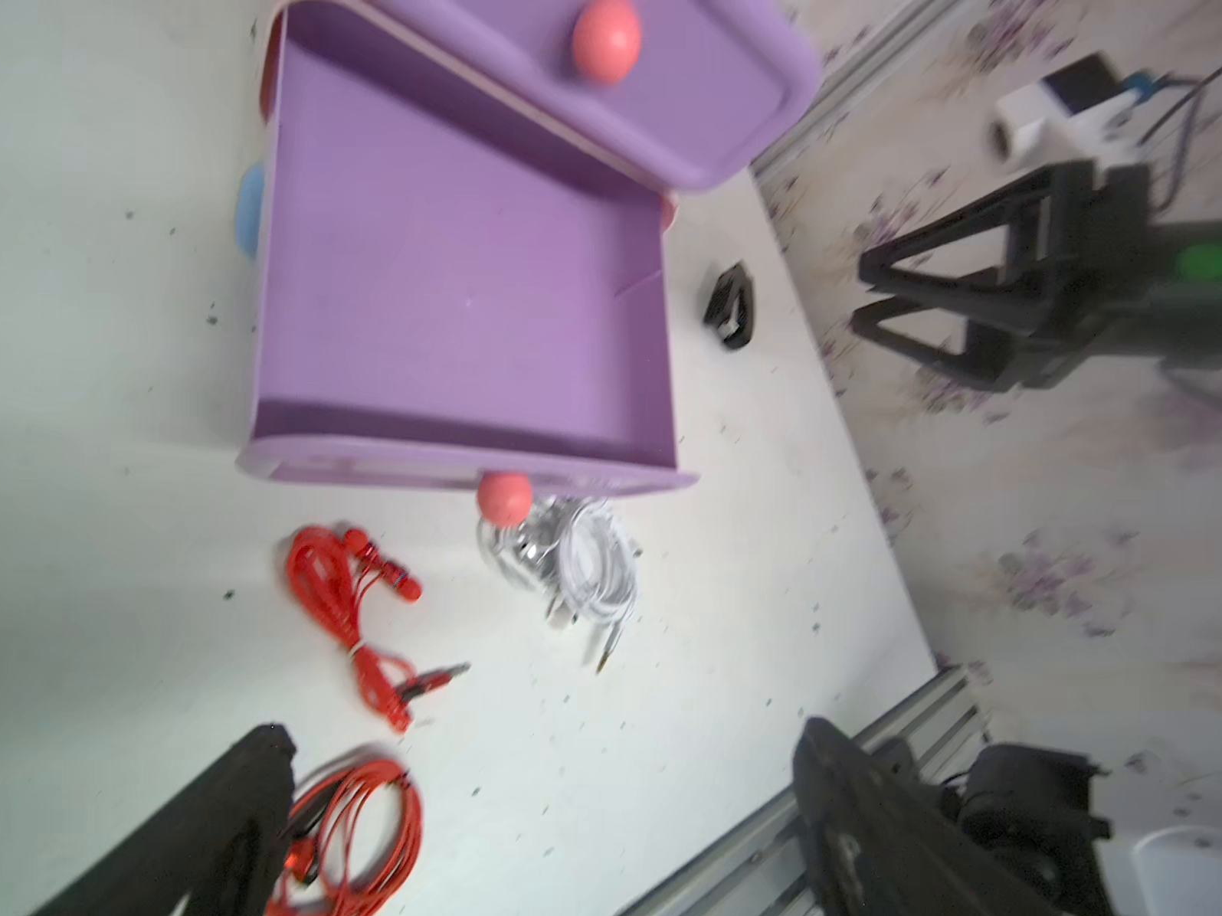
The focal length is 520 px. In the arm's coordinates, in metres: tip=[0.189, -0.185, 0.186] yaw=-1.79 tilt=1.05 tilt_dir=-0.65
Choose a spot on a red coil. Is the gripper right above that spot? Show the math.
Red coil: at (358, 835)
Where the gripper would land: (304, 728)
Offset right in the picture ≈ 0.029 m
Offset up in the picture ≈ -0.040 m
Picture right, in the arm's axes = (cos(yaw), sin(yaw)) = (cos(-1.79), sin(-1.79)) = (-0.217, -0.976)
Picture up, in the arm's axes = (-sin(yaw), cos(yaw)) = (0.976, -0.217)
Move = offset right * picture right + offset up * picture up = 0.029 * (-0.217, -0.976) + (-0.040) * (0.976, -0.217) = (-0.045, -0.020) m
Target = tip + move = (0.189, -0.185) + (-0.045, -0.020) = (0.144, -0.205) m
Length of the move = sqrt((-0.045)^2 + (-0.020)^2) = 0.049 m
Lined up (within 0.02 m)? 0.049 >= 0.02, so no
